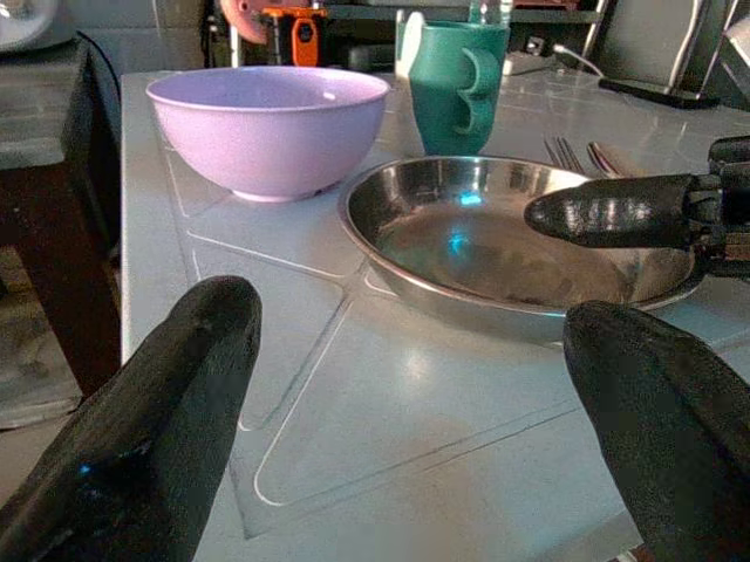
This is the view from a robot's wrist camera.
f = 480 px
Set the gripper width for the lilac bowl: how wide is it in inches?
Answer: 4.6
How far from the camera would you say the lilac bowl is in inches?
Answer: 9.3
